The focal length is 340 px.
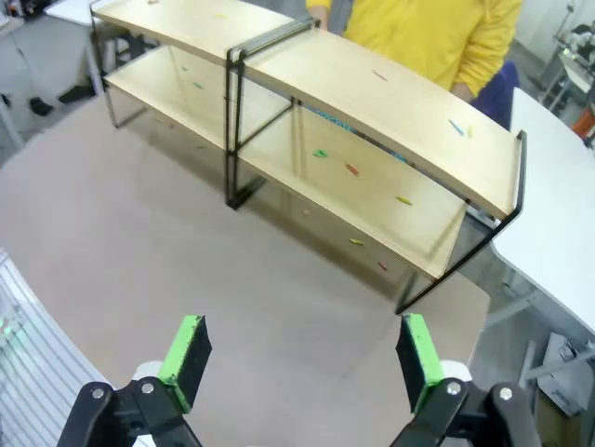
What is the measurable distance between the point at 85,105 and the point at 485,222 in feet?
6.089

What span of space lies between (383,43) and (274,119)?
1.432 ft

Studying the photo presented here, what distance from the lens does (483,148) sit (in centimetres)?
39.8

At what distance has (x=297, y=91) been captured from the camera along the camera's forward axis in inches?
15.40

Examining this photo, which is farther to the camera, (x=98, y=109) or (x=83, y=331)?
(x=98, y=109)

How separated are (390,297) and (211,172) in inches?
18.43

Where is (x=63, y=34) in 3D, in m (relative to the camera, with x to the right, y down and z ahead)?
(-1.626, -1.356, 1.620)

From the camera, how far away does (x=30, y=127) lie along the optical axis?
1.713 metres

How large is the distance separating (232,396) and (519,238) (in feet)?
2.629

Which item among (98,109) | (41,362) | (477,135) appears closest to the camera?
(477,135)

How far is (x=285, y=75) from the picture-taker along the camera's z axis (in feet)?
1.312

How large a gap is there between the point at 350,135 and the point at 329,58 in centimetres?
20.5

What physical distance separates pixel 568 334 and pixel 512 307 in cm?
63.7

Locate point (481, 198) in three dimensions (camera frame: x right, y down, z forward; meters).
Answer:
(0.214, -0.037, 0.350)

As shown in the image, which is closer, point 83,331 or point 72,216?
point 83,331

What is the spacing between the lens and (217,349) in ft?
1.756

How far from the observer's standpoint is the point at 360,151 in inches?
24.01

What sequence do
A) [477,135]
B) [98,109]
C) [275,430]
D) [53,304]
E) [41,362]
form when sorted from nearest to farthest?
1. [477,135]
2. [275,430]
3. [53,304]
4. [41,362]
5. [98,109]

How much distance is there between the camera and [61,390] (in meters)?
0.542

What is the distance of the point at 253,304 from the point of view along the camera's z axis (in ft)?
1.934

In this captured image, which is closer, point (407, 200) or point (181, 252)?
point (407, 200)

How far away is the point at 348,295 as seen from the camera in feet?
2.055

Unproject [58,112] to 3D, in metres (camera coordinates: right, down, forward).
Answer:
(-1.690, -0.833, 1.828)
